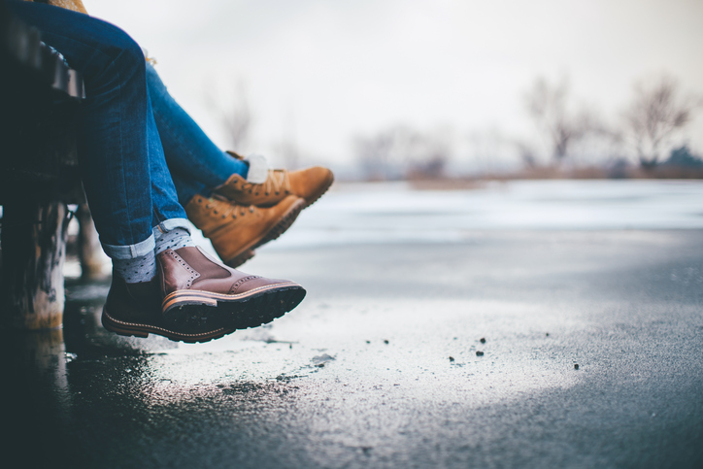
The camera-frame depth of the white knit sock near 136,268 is 90.9 cm.
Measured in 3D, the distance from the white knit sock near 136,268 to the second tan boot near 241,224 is 28.7 cm.
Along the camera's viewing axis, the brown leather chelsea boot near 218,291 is 90.4 cm out.
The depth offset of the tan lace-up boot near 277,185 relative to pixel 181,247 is 26.4 cm.
